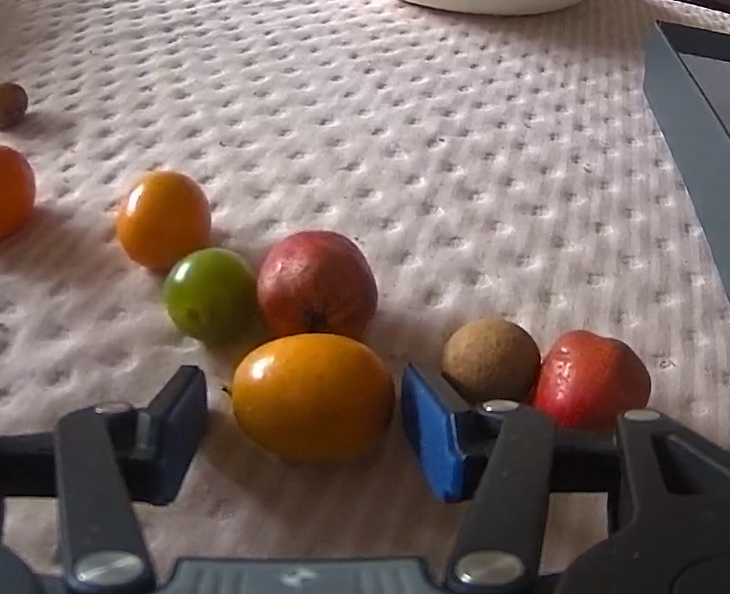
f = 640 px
From this vantage point, how far off is the point at [243, 298] in centimeters? Round it.
18 centimetres.
From this vantage point, how far off is the point at [207, 231] in centimeters? Round it.
21 centimetres.
From this vantage point, how far off is the point at [229, 352] in centimeters? Round it.
18 centimetres.
From this vantage point, how far off is the point at [600, 95] in centimeters? Round it.
32 centimetres.
From this vantage point, how far off is the point at [507, 199] in centimeters? Round it.
25 centimetres.
From this vantage point, how far off is the point at [721, 192] in centimeters? Round it.
21 centimetres.
Compute the depth of the point at [651, 274] in camera coordinates. In centimeters, please. Round it.
22 centimetres.
